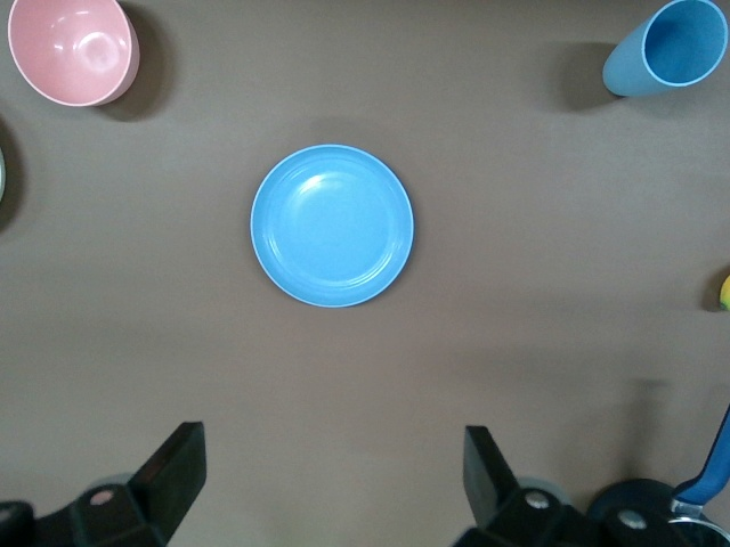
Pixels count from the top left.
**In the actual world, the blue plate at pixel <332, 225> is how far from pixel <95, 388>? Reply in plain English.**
The real-world distance between the blue plate at pixel <332, 225> and pixel <95, 388> is approximately 41.0 cm.

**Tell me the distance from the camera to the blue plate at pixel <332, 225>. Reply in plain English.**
The blue plate at pixel <332, 225> is at a depth of 55.4 cm.

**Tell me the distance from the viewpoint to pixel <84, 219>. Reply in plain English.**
The image puts pixel <84, 219> at a depth of 57.0 cm.

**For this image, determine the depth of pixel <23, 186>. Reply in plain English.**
From the viewpoint of this photo, pixel <23, 186> is 56.5 cm away.

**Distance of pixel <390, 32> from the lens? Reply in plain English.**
In this image, the depth of pixel <390, 32> is roughly 51.5 cm.

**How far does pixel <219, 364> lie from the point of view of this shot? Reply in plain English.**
Pixel <219, 364> sits 60.1 cm from the camera.

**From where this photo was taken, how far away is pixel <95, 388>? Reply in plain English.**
Relative to the camera, pixel <95, 388> sits at a depth of 61.5 cm.

